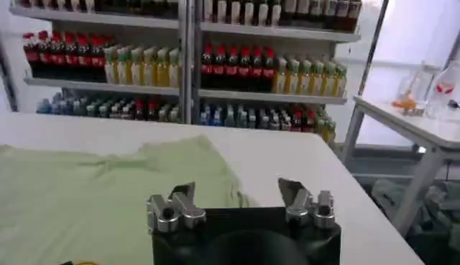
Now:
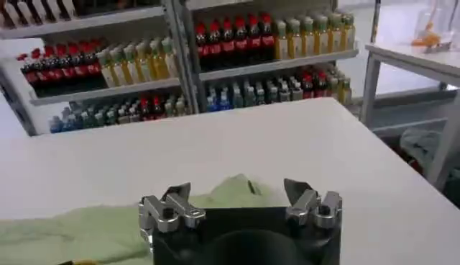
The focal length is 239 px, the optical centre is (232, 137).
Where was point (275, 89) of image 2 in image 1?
[267, 119]
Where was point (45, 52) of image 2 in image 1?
[53, 36]
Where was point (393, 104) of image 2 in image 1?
[370, 154]
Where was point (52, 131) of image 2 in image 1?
[38, 112]
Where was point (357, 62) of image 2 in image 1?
[344, 109]
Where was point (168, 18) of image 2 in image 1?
[180, 32]
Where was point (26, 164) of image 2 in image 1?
[18, 138]
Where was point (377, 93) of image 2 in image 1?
[357, 142]
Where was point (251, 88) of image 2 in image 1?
[245, 113]
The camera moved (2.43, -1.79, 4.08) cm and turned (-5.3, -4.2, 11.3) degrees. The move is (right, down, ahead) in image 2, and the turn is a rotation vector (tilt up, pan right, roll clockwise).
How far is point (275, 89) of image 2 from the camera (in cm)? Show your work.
Match in image 1: (267, 119)
Lens distortion: small
Corrected for the turn = (267, 119) rotated by (5.3, 4.2, -11.3) degrees = (279, 88)
Disparity in x = 279 − 275 = 4 px, too small to triangulate
Depth ≈ 138.3 cm
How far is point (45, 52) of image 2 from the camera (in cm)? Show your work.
Match in image 1: (53, 36)
Lens distortion: small
Corrected for the turn = (53, 36) rotated by (5.3, 4.2, -11.3) degrees = (55, 51)
Disparity in x = 55 − 45 = 10 px
Pixels from centre = 55 − 232 = -177 px
Depth = (focal length × move right − pixels from centre × move ahead) ÷ disparity = (239 × 2.43 − (-177) × 4.08) ÷ 10 = (580.77 − (-722.16)) ÷ 10 = 1302.93 ÷ 10 = 130.3 cm
